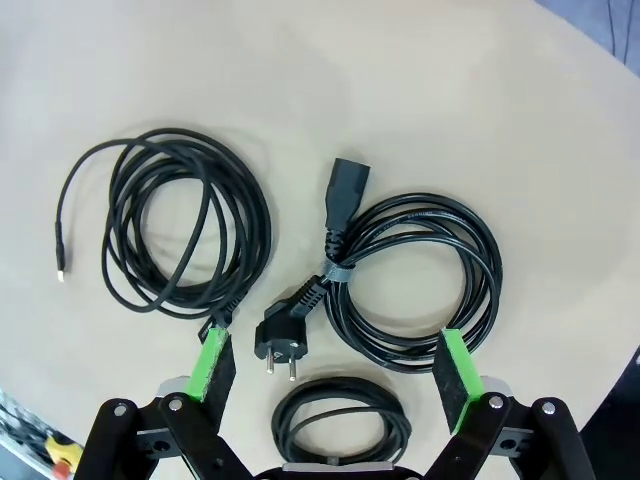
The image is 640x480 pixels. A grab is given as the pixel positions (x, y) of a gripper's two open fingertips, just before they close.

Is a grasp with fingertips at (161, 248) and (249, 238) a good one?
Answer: Yes

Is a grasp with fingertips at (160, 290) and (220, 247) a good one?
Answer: No

